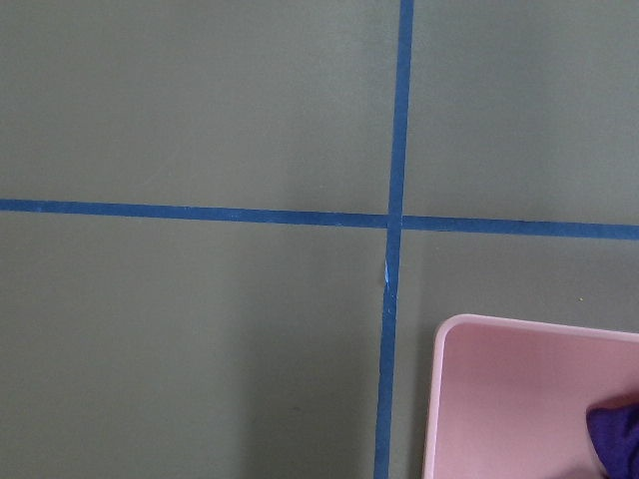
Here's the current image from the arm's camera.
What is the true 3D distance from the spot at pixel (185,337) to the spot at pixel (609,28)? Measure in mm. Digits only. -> 385
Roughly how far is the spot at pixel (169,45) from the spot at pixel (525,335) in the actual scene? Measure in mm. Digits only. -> 353
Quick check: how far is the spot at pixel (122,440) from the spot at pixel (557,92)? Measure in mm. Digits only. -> 414
